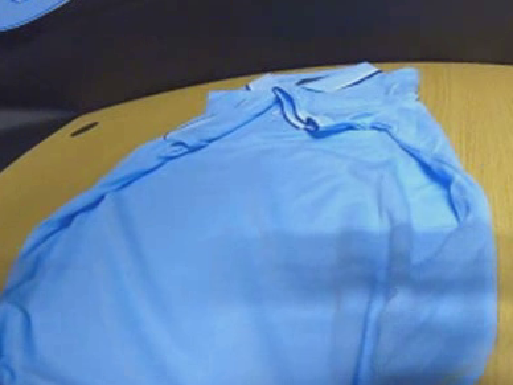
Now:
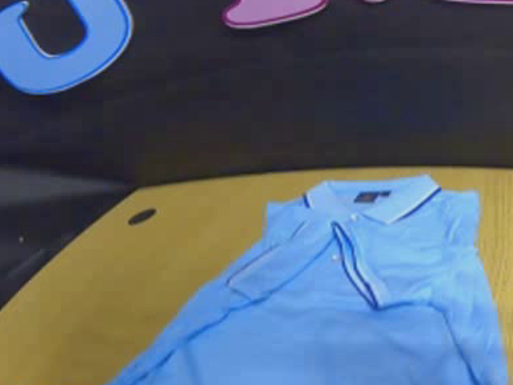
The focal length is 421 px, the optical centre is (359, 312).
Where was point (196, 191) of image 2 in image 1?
[139, 110]
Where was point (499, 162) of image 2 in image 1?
[437, 57]
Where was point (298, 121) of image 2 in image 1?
[242, 26]
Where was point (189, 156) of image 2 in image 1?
[135, 74]
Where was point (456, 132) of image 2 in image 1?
[395, 29]
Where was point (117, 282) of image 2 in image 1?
[59, 193]
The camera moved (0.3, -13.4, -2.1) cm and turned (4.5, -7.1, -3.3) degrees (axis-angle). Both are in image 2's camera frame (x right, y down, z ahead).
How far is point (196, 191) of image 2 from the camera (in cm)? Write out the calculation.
In image 1: (139, 110)
Lens distortion: too large to triangulate
Estimated depth ≈ 71.7 cm
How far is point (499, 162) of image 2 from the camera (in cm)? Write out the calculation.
In image 1: (437, 57)
Lens distortion: too large to triangulate
Estimated depth ≈ 54.7 cm
